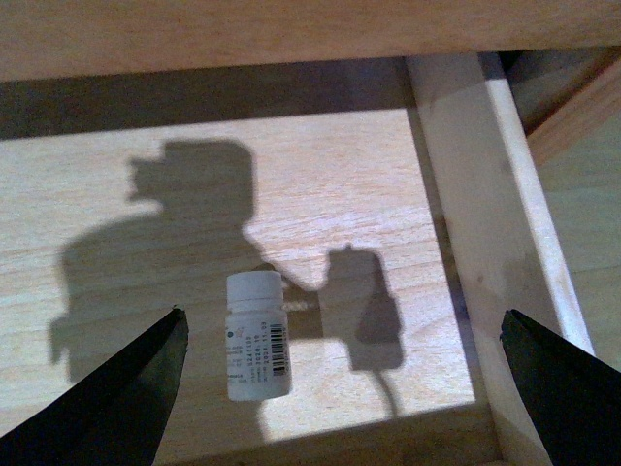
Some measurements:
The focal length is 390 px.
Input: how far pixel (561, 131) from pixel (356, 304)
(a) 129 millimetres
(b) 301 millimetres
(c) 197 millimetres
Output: a
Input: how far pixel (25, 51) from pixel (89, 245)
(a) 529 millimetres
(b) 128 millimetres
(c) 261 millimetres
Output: b
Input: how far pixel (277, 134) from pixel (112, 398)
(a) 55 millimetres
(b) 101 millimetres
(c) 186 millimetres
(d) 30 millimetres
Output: c
